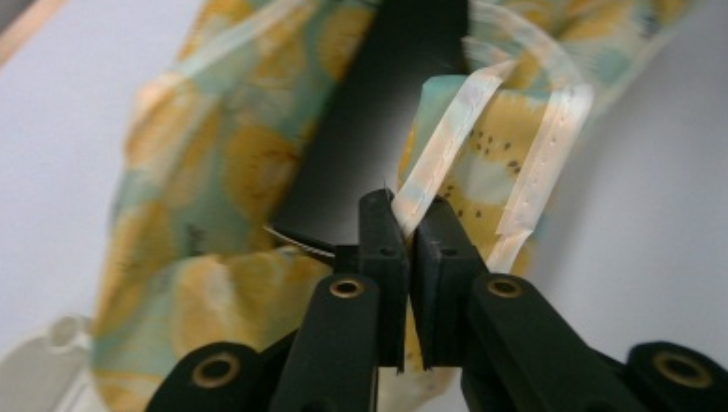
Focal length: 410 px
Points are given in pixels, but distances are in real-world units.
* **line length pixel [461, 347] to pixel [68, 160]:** 28 cm
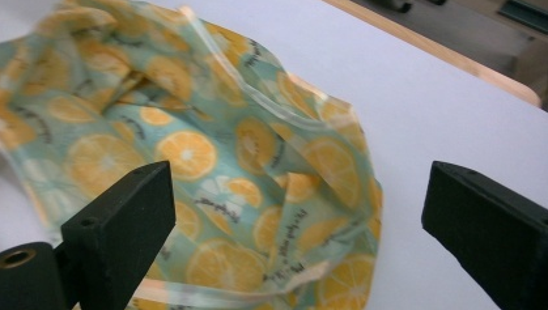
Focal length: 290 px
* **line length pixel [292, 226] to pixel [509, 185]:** 26 cm
